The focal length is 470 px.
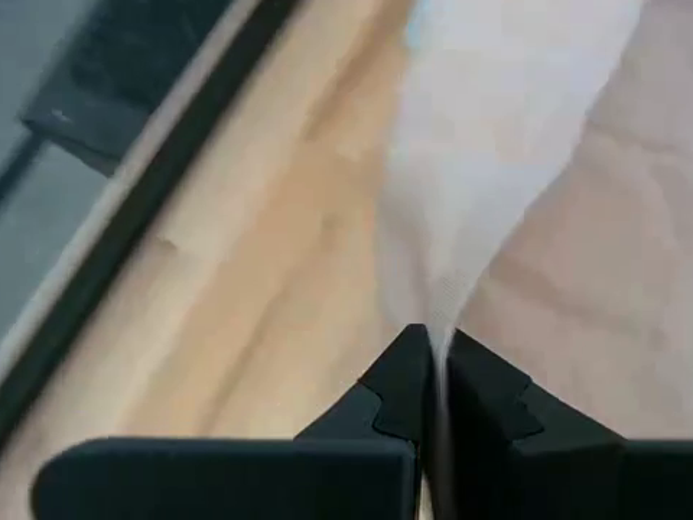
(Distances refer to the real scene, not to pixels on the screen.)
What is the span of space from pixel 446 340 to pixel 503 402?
0.027 metres

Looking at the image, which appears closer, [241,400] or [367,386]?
[367,386]

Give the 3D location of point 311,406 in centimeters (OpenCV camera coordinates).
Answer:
(-2.0, 8.5, 27.3)

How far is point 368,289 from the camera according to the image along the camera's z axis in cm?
28.7

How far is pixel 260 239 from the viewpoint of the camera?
305 millimetres

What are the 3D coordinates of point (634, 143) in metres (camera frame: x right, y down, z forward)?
(0.185, -0.075, 0.283)

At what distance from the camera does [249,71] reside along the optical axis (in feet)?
1.088

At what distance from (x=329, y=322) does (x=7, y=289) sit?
1.267 metres

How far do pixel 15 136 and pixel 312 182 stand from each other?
1378 mm

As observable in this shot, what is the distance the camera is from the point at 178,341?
0.975ft

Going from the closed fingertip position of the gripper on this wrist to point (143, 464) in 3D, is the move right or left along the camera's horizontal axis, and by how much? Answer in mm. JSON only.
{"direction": "left", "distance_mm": 35}

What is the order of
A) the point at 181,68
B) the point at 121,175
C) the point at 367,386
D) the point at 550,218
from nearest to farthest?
the point at 367,386 < the point at 550,218 < the point at 121,175 < the point at 181,68

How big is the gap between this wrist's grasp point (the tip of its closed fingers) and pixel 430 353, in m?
0.021

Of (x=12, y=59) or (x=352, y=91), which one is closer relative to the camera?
(x=352, y=91)

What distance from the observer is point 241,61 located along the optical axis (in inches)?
12.88

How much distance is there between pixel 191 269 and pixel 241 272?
3.3 cm

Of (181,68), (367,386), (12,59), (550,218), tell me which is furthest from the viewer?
(12,59)

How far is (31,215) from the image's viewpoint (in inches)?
50.32

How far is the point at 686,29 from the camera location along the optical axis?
295 mm

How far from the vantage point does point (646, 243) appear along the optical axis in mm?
269

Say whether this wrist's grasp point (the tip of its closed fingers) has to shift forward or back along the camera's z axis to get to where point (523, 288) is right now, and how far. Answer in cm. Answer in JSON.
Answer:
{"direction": "forward", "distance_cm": 16.6}

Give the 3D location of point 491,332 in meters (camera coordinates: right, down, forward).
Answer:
(0.087, 0.044, 0.271)

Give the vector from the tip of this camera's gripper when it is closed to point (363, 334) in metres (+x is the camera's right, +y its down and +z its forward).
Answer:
(-0.010, 0.025, 0.172)

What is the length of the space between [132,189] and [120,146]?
0.321 metres

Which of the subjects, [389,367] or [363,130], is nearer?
[389,367]

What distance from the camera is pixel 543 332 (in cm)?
26.7

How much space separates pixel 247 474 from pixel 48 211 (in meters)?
1.458
